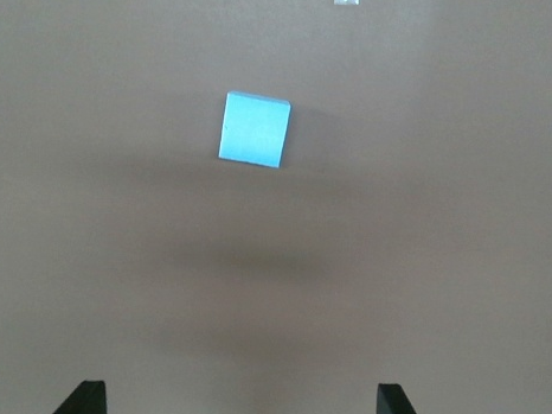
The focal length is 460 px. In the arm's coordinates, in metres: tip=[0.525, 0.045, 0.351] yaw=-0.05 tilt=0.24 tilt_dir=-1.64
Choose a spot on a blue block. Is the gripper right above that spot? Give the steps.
Blue block: pixel (254, 129)
Going straight down, the gripper lands at: (264, 170)
Gap right in the picture ≈ -0.007 m
Gap up in the picture ≈ 0.049 m
Picture right, in the arm's axes = (cos(yaw), sin(yaw)) = (cos(-0.05), sin(-0.05)) = (0.999, -0.050)
Picture up, in the arm's axes = (-sin(yaw), cos(yaw)) = (0.050, 0.999)
Move = gap right × picture right + gap up × picture up = -0.007 × (0.999, -0.050) + 0.049 × (0.050, 0.999) = (-0.005, 0.049) m
New position = tip + move = (0.525, 0.045) + (-0.005, 0.049) = (0.520, 0.094) m
Length of the move = √((-0.005)² + 0.049²) = 0.049 m
Lined up (within 0.02 m)? 0.049 ≥ 0.02, so no
